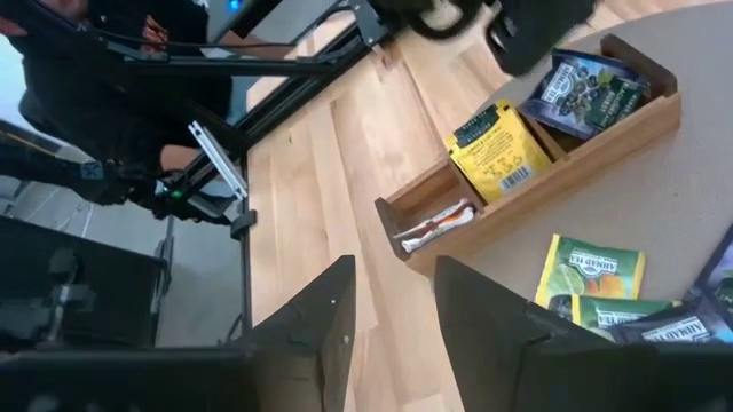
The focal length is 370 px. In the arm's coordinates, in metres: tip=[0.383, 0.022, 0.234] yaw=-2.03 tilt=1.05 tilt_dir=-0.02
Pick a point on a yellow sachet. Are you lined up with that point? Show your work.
Yellow sachet: at (495, 147)
Spot straight below the gripper: (568, 367)
Error right in the picture ≈ -0.005 m
Error up in the picture ≈ 0.176 m
Picture right, in the arm's axes = (cos(yaw), sin(yaw)) = (cos(-2.03), sin(-2.03)) = (-0.443, -0.896)
Picture up, in the arm's axes = (-sin(yaw), cos(yaw)) = (0.896, -0.443)
Move = error right × picture right + error up × picture up = -0.005 × (-0.443, -0.896) + 0.176 × (0.896, -0.443) = (0.160, -0.073) m
Target = tip + move = (0.383, 0.022) + (0.160, -0.073) = (0.543, -0.051) m
Length of the move = √(0.160² + (-0.073)²) = 0.176 m
Lined up (within 0.02 m)? 0.176 ≥ 0.02, so no
